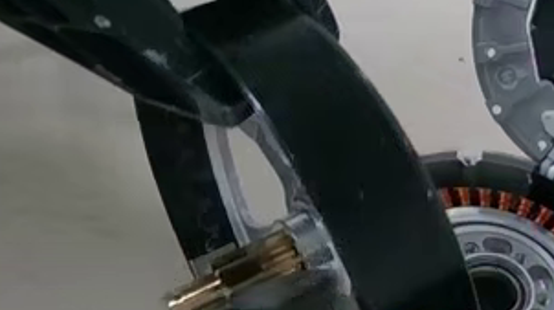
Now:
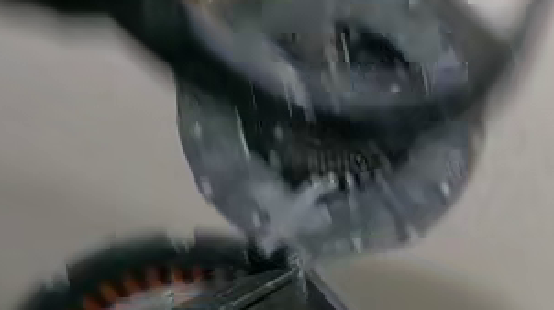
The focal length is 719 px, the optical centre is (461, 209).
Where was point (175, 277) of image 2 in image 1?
[463, 199]
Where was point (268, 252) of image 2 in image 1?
[552, 177]
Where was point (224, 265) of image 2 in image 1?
[509, 188]
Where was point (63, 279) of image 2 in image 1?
hidden
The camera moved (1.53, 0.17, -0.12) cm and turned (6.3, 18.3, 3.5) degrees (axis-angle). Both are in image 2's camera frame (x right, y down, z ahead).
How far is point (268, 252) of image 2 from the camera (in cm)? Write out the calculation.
Match in image 1: (552, 177)
Lens distortion: small
Without the rotation = (552, 177) rotated by (-6.3, -18.3, -3.5) degrees = (320, 258)
Disparity in x = 320 - 268 = 52 px
Pixels from centre = 320 - 461 = -141 px
Depth = (focal length * move right - pixels from centre * move ahead) / disparity = (719 * 1.53 - (-141) * (-0.12)) / 52 = (1100.07 - 16.92) / 52 = 1083.15 / 52 = 20.8 cm
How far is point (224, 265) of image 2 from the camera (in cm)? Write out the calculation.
Match in image 1: (509, 188)
Lens distortion: small
Without the rotation = (509, 188) rotated by (-6.3, -18.3, -3.5) degrees = (276, 273)
Disparity in x = 276 - 224 = 52 px
Pixels from centre = 276 - 461 = -185 px
Depth = (focal length * move right - pixels from centre * move ahead) / disparity = (719 * 1.53 - (-185) * (-0.12)) / 52 = (1100.07 - 22.2) / 52 = 1077.87 / 52 = 20.7 cm
